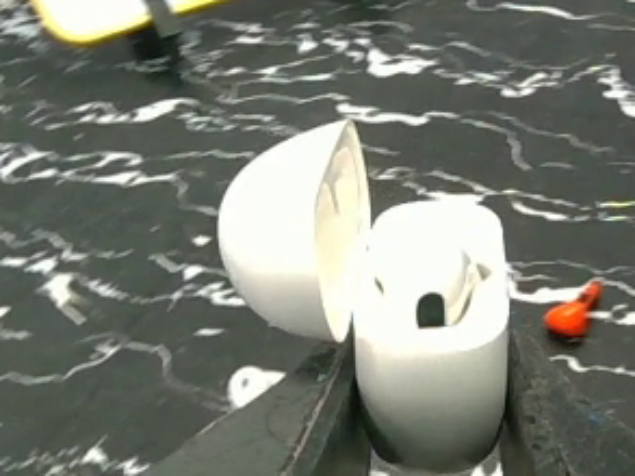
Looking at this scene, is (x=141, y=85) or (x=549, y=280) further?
(x=141, y=85)

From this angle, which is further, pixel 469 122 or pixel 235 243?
pixel 469 122

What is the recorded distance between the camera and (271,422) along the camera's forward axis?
0.335 ft

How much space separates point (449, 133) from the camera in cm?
45.0

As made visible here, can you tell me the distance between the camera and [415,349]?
0.102 m

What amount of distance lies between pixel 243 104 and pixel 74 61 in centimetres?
12.8

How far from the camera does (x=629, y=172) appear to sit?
0.407 metres

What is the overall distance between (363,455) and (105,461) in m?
0.220

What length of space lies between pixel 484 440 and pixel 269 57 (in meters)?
0.442

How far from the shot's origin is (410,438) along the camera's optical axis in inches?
4.33

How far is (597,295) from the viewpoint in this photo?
1.122ft

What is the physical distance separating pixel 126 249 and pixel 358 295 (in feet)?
1.027

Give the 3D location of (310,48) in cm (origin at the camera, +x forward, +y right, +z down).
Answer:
(53.3, -0.3, -11.7)

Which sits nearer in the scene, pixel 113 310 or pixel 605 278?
pixel 605 278

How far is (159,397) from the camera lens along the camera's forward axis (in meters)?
0.343

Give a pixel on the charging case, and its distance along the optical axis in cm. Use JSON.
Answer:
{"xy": [419, 338], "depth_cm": 10.3}

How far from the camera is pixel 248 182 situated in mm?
114

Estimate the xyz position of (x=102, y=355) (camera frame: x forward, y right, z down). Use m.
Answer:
(0.363, -0.086, 0.048)
